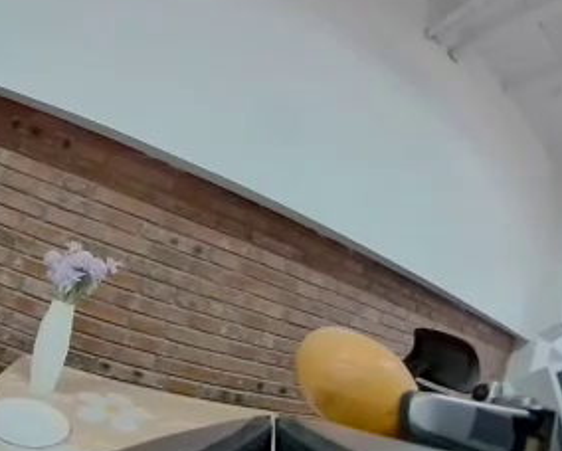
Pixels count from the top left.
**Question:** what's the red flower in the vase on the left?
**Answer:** The flowers in the vase are pale purple, not red.

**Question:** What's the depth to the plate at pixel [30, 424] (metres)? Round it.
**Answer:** 0.4 metres

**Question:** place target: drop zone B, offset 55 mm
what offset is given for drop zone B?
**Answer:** 55 mm

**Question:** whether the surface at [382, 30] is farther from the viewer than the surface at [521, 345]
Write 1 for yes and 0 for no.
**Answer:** 0

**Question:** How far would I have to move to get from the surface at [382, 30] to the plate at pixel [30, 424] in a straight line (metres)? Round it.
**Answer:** 1.9 metres

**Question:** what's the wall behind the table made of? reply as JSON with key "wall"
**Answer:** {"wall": "brick"}

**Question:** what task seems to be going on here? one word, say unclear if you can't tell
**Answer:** unclear

